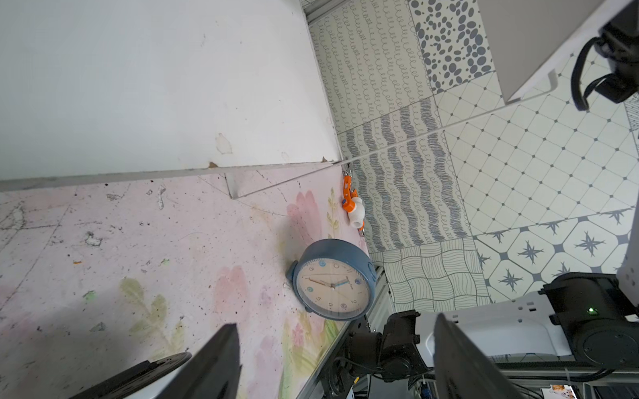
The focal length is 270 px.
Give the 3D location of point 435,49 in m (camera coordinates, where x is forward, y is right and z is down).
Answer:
(0.650, 0.294, -0.357)

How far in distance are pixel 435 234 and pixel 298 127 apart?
2.011 ft

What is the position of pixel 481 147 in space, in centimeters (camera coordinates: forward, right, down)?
(63.3, 40.0, -12.1)

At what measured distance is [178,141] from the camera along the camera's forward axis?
13.2 cm

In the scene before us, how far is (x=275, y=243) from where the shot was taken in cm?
42.5

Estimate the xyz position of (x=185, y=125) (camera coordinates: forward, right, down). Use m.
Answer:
(0.137, -0.065, -0.035)

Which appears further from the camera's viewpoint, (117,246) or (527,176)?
(527,176)

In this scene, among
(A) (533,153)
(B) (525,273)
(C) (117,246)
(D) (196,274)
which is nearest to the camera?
(C) (117,246)

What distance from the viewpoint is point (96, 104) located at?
0.346 feet

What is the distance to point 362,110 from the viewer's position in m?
0.768

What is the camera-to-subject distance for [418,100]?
2.260 feet

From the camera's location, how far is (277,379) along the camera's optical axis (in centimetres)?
37.0

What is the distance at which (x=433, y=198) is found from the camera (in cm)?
70.9

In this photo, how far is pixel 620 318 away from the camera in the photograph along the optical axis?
291mm

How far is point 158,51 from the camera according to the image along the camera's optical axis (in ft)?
0.432

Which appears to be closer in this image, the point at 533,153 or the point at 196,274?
the point at 196,274

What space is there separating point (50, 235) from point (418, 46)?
75.5 centimetres

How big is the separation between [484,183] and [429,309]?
363mm

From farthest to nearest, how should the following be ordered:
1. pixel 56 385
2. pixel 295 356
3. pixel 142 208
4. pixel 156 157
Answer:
1. pixel 295 356
2. pixel 142 208
3. pixel 56 385
4. pixel 156 157

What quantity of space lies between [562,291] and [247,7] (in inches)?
18.69

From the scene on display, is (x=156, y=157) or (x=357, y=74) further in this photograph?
(x=357, y=74)

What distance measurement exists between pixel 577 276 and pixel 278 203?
1.444 feet

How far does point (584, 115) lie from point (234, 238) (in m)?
0.728
